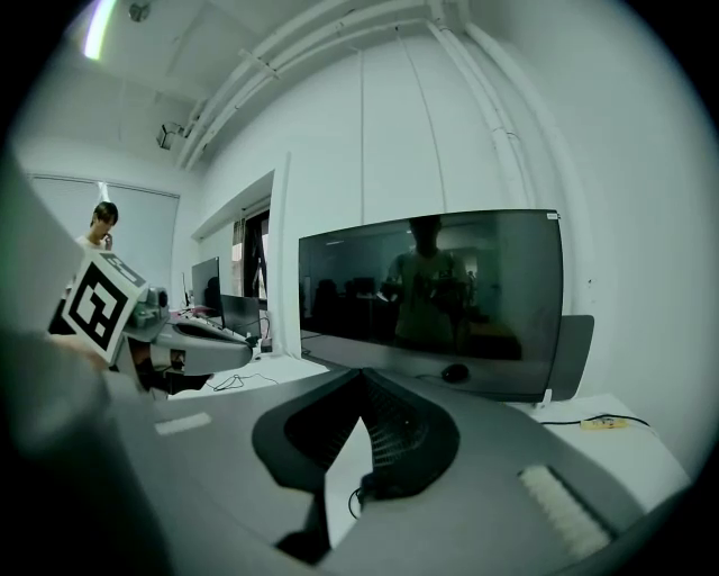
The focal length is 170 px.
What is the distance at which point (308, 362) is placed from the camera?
645 millimetres

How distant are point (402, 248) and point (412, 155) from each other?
1.487 ft

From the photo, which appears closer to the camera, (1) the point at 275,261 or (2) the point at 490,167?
(2) the point at 490,167

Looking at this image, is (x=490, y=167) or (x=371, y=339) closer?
(x=371, y=339)

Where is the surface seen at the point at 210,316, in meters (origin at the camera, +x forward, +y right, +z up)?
(0.796, -0.889, -0.187)

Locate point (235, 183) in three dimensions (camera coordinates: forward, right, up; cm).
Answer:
(110.4, -105.9, 84.6)

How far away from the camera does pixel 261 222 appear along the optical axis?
1.38 m

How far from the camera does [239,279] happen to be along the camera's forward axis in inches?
55.21

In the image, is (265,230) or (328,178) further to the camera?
(265,230)

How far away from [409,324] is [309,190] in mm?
749

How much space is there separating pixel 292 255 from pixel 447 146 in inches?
31.13

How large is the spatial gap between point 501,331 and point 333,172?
2.660ft

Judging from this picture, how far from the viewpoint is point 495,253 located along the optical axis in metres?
0.25

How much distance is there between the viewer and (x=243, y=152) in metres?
1.10

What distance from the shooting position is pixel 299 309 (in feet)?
1.57

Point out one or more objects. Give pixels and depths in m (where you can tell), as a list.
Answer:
- person (102, 226)
- small dark computer mouse (455, 372): 0.283 m

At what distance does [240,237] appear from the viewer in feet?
4.49

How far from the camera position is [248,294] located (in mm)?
1440
